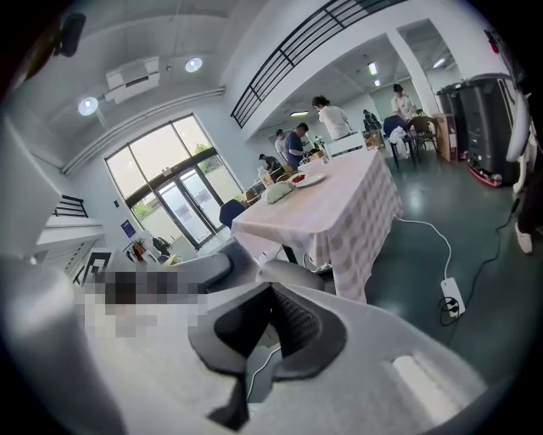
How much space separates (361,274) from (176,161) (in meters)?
4.92

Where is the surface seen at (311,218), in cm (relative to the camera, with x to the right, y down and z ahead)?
(9.7, 0.4, 31.3)

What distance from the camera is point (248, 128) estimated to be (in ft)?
13.39

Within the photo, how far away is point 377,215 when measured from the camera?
1.317ft

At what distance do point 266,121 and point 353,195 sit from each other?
5.09 m

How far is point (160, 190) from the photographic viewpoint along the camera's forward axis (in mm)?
3146

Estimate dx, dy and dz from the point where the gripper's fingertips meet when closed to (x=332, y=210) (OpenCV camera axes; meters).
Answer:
(0.151, -0.070, 0.188)

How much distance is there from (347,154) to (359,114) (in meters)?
4.62

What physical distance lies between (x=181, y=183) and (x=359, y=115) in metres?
6.53

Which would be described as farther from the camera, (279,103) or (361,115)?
(361,115)

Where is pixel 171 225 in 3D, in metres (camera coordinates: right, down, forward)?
(-3.093, 0.260, 3.322)

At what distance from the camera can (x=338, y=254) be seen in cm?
25.5

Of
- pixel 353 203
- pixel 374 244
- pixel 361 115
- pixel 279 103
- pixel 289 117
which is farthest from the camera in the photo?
pixel 289 117

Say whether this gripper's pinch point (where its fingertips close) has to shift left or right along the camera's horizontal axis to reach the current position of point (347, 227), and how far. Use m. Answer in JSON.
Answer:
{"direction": "right", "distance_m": 0.178}

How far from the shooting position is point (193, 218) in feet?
12.17

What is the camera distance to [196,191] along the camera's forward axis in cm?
374.2

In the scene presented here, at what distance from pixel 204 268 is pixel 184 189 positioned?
447.5 centimetres

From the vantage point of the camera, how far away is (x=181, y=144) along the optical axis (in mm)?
3371

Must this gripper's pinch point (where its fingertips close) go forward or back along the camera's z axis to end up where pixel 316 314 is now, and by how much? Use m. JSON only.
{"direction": "back", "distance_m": 0.048}

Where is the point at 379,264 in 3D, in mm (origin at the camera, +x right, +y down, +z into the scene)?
(717, 320, 685)

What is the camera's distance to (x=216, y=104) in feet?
12.10

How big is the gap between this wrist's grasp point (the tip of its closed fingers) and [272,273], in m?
0.60

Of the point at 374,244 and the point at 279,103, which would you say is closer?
the point at 374,244

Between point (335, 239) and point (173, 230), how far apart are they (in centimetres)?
444.6

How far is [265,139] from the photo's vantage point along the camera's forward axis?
4.80m

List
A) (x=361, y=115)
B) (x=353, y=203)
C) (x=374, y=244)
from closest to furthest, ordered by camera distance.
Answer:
(x=353, y=203) → (x=374, y=244) → (x=361, y=115)

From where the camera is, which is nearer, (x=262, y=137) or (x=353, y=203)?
(x=353, y=203)
